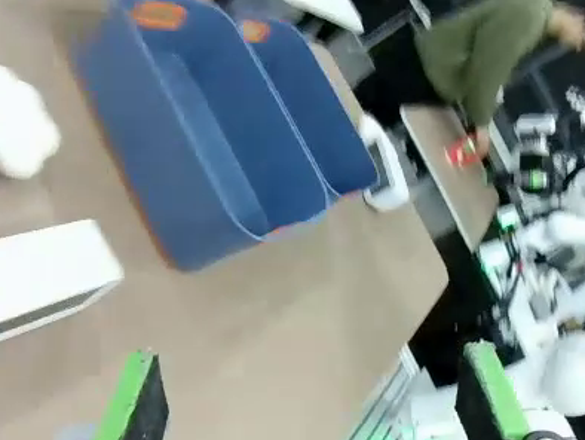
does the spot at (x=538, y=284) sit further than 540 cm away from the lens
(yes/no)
no
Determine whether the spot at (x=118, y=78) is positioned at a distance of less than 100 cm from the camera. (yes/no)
yes
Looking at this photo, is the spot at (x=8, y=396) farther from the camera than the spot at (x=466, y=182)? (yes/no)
no
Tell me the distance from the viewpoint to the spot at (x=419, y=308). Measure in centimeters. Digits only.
92.1
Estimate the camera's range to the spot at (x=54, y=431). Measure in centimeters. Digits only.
32.5
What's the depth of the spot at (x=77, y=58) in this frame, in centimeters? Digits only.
49.4
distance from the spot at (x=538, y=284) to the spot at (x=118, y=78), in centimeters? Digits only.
253.8
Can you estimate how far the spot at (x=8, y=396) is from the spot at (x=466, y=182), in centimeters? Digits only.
229.7
